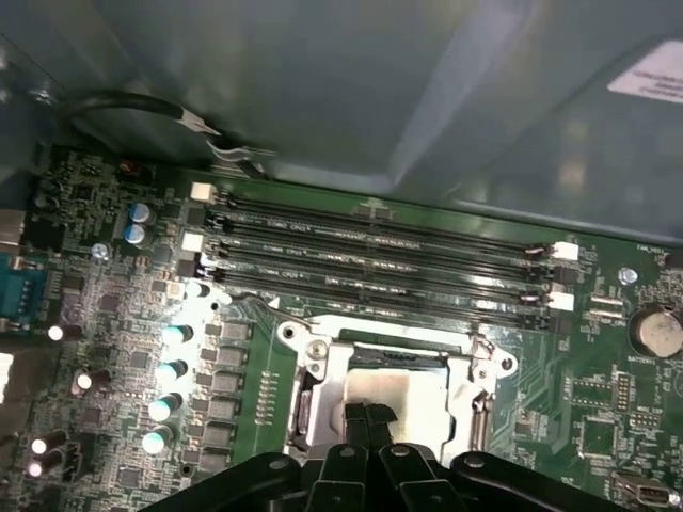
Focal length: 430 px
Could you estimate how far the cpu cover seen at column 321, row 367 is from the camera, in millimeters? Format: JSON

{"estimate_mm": 172}

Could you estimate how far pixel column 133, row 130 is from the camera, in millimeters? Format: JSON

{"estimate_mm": 146}

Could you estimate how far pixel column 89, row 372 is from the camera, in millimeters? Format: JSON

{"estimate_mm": 161}

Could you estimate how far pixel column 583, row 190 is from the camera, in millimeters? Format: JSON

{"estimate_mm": 145}

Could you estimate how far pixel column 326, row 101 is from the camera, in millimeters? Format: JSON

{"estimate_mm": 118}

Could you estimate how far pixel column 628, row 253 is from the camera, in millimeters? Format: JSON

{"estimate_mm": 191}

